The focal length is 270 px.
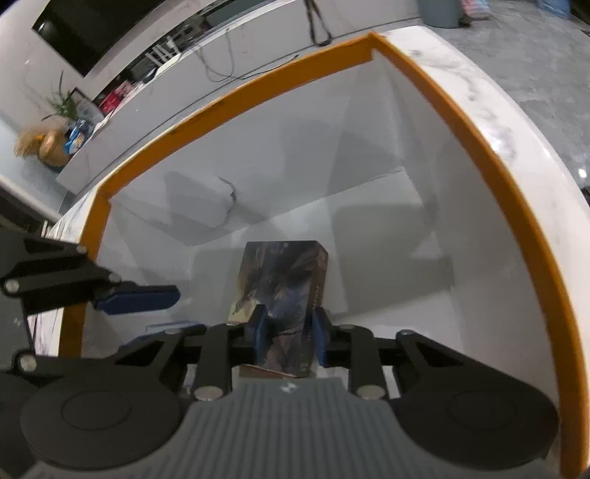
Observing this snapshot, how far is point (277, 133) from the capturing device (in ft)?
0.533

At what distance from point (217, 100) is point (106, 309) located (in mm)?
130

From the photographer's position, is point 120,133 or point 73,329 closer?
point 73,329

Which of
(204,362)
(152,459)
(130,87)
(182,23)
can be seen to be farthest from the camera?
(130,87)

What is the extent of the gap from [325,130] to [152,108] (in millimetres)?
1792

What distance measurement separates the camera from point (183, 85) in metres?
1.360

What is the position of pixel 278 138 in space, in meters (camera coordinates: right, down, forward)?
(-0.008, -0.070, 0.166)

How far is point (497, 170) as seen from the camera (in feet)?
0.220

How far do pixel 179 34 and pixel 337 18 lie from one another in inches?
37.96

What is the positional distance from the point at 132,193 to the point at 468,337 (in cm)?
24.7

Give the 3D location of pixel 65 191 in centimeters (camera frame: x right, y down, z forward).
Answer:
(-238.1, -61.6, 215.3)

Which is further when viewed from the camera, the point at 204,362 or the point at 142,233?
the point at 142,233

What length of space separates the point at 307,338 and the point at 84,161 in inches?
97.60

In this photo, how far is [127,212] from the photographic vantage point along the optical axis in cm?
18.7

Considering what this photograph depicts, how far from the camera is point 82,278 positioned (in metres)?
0.107

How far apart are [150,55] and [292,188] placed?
6.087 feet

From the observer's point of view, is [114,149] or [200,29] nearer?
[200,29]

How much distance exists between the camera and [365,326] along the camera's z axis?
163mm

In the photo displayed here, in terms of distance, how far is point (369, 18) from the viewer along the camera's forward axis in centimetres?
104.5

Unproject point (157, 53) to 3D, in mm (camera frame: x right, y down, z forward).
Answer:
(-850, -1245, 1283)

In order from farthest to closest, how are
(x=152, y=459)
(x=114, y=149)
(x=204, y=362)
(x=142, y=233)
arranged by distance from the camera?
(x=114, y=149)
(x=142, y=233)
(x=204, y=362)
(x=152, y=459)

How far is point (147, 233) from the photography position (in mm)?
201

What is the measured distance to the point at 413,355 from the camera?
69 millimetres
